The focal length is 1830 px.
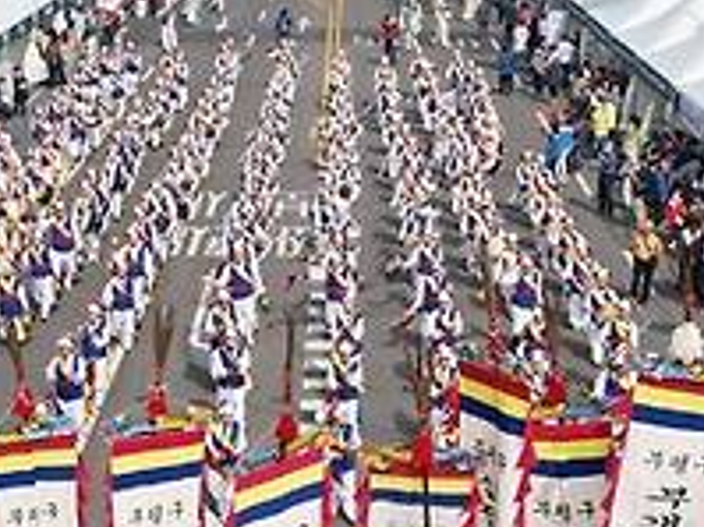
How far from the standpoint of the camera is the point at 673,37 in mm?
39713

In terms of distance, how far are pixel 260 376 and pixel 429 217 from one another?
5.26 metres

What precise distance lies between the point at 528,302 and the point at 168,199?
857cm

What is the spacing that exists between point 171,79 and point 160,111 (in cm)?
328

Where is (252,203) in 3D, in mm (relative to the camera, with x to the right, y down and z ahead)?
(-1499, -900, 27585)

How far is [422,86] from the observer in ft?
144

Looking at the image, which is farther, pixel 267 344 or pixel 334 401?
pixel 267 344

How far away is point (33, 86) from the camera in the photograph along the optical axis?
163 feet

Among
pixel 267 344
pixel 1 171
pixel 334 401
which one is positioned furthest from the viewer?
pixel 1 171

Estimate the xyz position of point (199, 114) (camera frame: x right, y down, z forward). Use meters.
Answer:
(-3.43, -3.32, 41.17)

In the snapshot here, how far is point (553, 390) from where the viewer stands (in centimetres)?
1378

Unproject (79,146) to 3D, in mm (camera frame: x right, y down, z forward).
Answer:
(-5710, -2439, 38247)

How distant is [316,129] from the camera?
139ft

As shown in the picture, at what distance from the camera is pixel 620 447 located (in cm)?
1230

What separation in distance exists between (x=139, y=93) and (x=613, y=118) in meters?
14.6

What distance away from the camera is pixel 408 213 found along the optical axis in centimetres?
2921

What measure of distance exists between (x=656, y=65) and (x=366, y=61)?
734 inches

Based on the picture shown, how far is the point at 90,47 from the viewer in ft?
176

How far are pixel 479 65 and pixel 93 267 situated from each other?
27.0 metres

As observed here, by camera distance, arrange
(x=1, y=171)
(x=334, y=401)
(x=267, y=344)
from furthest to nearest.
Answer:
(x=1, y=171) → (x=267, y=344) → (x=334, y=401)

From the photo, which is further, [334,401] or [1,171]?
[1,171]

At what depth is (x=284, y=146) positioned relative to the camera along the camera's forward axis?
130ft
